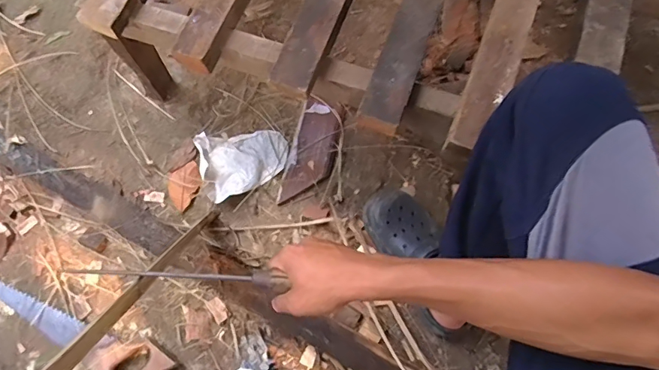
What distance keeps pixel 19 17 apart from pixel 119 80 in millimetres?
315

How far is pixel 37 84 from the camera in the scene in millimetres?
972

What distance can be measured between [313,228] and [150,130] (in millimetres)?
408

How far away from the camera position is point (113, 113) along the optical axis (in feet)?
3.111

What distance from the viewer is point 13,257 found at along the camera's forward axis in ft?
2.823

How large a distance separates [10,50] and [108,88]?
26.3 cm

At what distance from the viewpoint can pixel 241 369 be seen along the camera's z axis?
2.597ft

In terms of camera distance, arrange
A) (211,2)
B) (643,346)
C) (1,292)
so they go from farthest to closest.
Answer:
(1,292)
(211,2)
(643,346)

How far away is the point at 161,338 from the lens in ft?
2.715

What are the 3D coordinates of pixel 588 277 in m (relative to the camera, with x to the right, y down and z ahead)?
(0.209, 0.073, 0.382)

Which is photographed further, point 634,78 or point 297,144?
point 634,78

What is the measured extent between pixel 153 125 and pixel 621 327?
2.850ft

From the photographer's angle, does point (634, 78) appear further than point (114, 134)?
Yes

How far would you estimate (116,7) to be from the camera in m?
0.669

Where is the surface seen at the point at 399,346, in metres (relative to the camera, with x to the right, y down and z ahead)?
(0.122, 0.285, 0.833)

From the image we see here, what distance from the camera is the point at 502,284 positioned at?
0.399m

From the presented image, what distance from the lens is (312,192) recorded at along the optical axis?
896 millimetres

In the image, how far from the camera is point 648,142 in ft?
1.426

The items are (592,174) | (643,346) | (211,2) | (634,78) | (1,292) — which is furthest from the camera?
(634,78)

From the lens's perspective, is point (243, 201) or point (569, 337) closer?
point (569, 337)

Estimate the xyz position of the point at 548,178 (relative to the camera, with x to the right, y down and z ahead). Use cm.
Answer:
(20.2, -0.7, 42.9)

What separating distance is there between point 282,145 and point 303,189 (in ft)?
0.350

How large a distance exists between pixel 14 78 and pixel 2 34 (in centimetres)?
12.4
